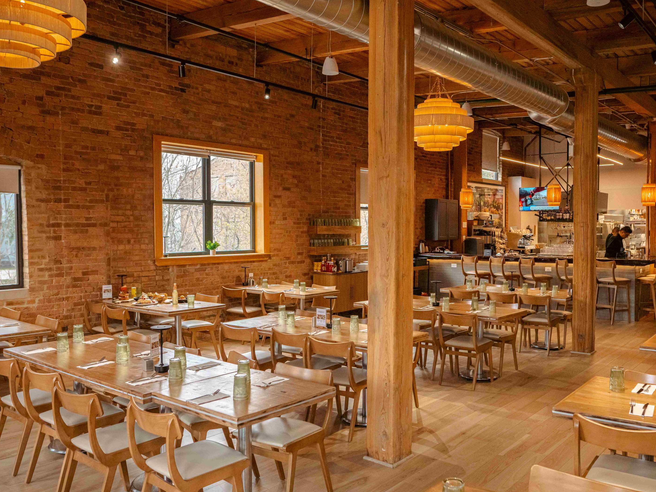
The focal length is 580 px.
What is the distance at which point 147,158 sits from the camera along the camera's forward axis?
328 inches

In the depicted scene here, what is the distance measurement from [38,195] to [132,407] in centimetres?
496

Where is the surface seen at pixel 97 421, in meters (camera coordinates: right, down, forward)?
(-1.52, 1.16, 3.99)

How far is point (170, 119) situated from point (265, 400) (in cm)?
609

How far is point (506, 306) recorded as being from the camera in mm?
7225

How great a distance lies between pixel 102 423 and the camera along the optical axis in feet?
13.2

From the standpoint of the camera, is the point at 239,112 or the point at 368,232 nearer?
the point at 368,232

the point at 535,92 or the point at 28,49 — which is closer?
the point at 28,49

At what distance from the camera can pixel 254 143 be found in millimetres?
9750

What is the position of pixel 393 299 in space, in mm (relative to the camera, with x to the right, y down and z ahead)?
(482, 391, 4254)

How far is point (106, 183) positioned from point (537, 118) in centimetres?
695

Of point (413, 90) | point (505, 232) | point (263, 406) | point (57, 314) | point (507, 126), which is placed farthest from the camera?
point (505, 232)

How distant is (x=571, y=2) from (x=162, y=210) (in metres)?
6.10

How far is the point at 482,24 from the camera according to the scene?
760 cm

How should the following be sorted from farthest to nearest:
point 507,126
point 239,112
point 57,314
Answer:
point 507,126
point 239,112
point 57,314

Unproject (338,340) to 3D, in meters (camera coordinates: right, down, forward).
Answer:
(0.10, 0.85, 5.26)

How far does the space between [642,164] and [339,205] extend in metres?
11.0

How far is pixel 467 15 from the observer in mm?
7501

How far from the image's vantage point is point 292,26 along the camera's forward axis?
8.54 m

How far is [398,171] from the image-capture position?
14.0 ft

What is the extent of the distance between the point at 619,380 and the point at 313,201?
25.6ft

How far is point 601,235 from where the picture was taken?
56.4ft
